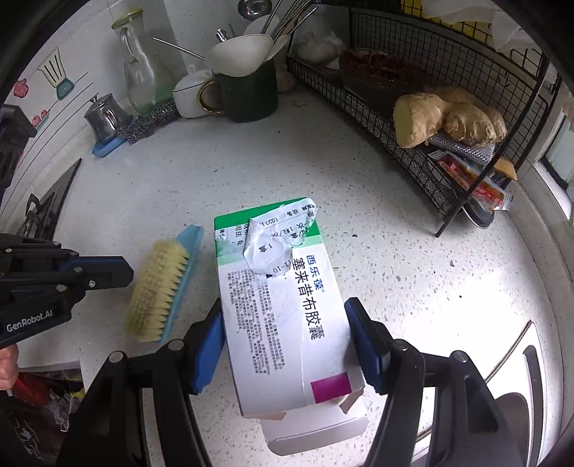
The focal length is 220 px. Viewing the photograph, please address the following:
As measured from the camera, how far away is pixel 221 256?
113 millimetres

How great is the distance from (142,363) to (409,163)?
0.257 m

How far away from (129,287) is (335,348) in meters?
0.184

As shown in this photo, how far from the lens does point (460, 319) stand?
12.1cm

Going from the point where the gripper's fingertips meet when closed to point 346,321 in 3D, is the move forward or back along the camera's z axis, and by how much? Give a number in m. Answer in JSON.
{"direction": "back", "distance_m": 0.034}

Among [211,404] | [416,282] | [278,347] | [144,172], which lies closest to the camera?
[278,347]

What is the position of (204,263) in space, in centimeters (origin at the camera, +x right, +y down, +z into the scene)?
(-6.7, 1.5, 16.4)

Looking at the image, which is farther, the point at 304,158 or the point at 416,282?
the point at 304,158

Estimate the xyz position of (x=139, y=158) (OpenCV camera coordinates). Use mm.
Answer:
(-222, -127, 250)

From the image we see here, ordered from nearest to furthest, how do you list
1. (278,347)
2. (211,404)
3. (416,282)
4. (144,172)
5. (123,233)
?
(278,347) → (211,404) → (416,282) → (123,233) → (144,172)

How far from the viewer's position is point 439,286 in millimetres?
135

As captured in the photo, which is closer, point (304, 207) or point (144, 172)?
point (304, 207)

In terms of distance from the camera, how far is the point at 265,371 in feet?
0.275

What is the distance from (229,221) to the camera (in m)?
0.123

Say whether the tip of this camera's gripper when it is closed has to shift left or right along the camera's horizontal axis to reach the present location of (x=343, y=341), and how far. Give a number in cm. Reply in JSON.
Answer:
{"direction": "right", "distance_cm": 2.4}

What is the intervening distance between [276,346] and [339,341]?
28 millimetres

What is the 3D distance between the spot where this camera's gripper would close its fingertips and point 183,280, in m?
0.085

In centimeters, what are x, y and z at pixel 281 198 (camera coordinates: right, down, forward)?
(-0.6, -4.0, 18.4)

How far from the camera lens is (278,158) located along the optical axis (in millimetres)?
207

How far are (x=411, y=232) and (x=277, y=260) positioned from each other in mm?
117

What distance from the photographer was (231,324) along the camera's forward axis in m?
0.095

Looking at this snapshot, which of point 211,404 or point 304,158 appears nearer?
point 211,404

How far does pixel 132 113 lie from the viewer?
26.1cm

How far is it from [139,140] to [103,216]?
0.155 metres

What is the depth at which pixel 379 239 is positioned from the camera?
6.23 inches

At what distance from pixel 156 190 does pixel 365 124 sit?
255 mm

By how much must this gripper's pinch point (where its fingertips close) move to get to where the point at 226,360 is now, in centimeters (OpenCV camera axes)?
(-4.4, 4.2, 0.2)
